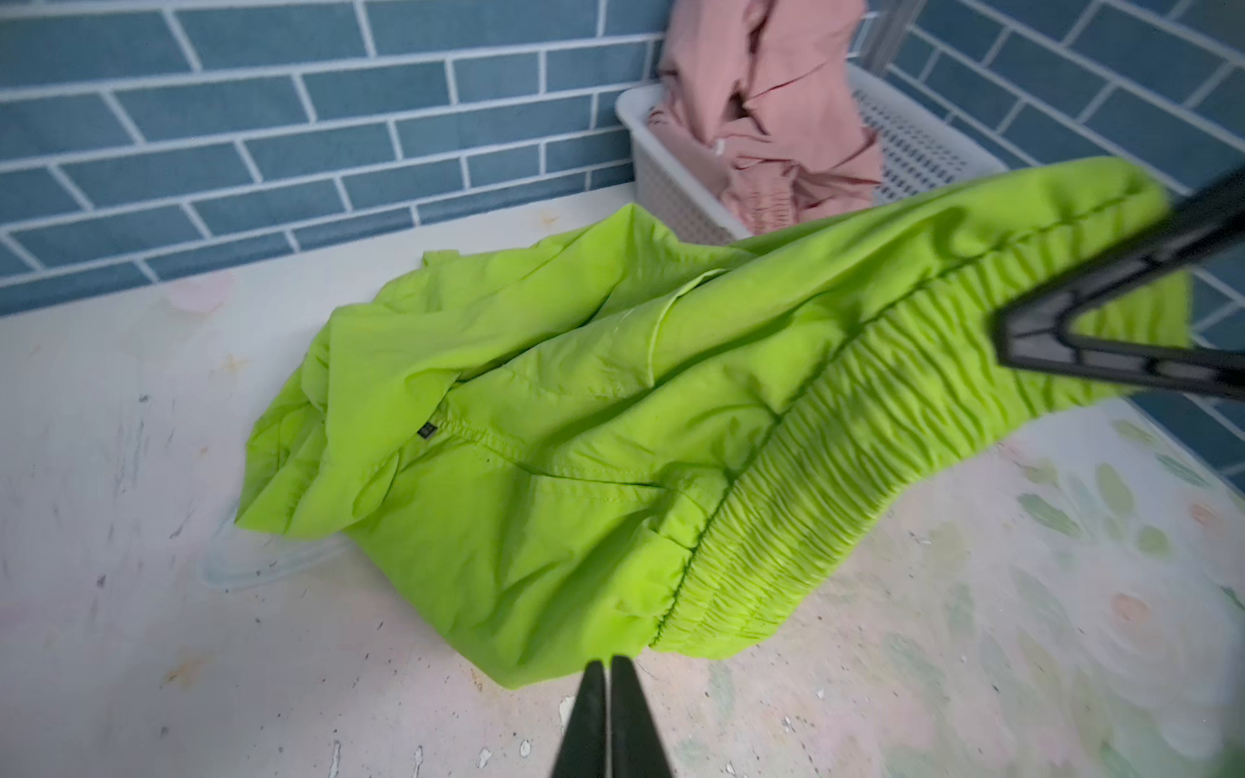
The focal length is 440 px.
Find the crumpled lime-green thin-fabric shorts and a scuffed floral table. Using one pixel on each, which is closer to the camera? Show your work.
Crumpled lime-green thin-fabric shorts: at (539, 417), depth: about 22.3 cm
Scuffed floral table: at (135, 572), depth: about 28.1 cm
Depths: 22.3 < 28.1
Answer: crumpled lime-green thin-fabric shorts
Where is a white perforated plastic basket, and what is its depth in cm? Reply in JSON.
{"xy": [673, 182], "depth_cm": 41.5}
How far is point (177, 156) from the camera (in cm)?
35.9
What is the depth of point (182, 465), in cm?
31.9
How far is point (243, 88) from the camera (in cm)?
34.7
